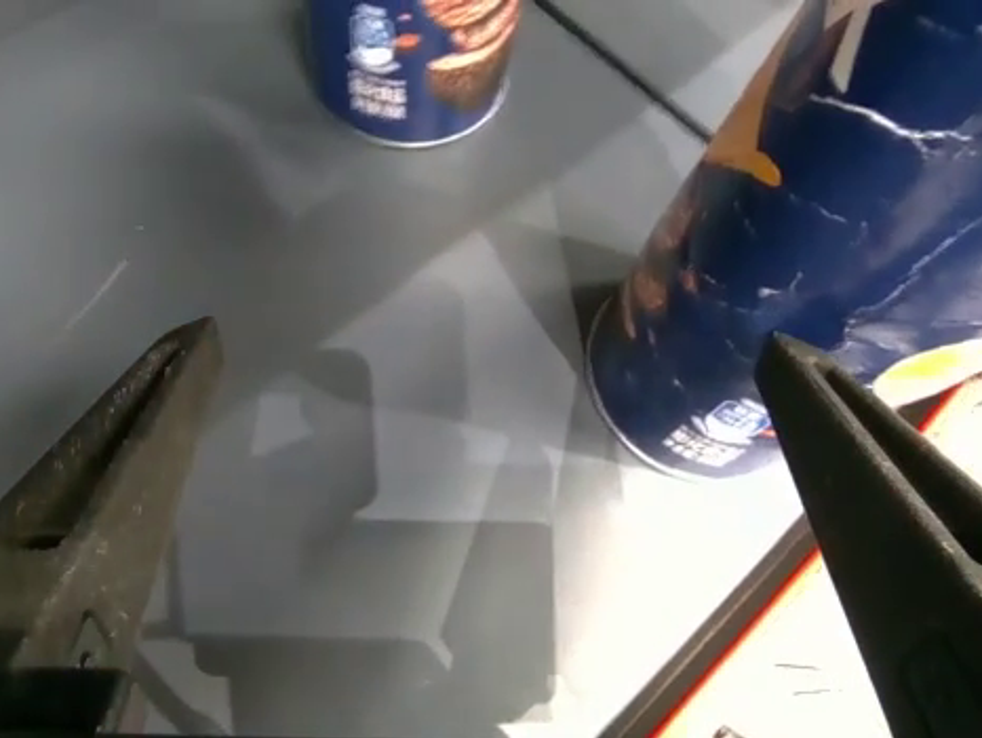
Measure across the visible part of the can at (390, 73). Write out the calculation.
Real size: about 6.0 cm
Edges: (315, 73), (504, 73)
Size in pixels = 504 - 315 = 189 px
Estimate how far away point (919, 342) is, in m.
0.110
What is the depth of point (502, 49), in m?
0.209
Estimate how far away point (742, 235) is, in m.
0.118
